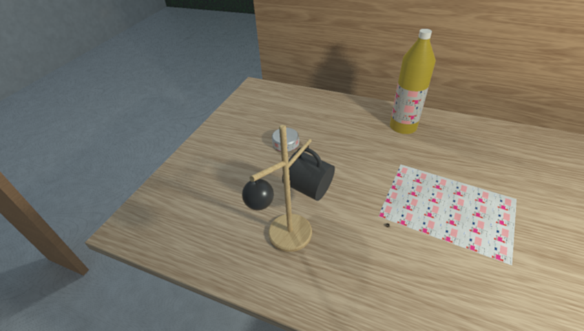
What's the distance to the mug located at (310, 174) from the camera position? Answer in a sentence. It's 71.8cm away.
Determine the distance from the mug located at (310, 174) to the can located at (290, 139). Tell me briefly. Around 30.5cm, point to point.
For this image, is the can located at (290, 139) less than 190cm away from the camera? Yes
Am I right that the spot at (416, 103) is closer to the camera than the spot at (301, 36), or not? Yes
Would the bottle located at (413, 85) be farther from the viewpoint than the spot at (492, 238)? Yes
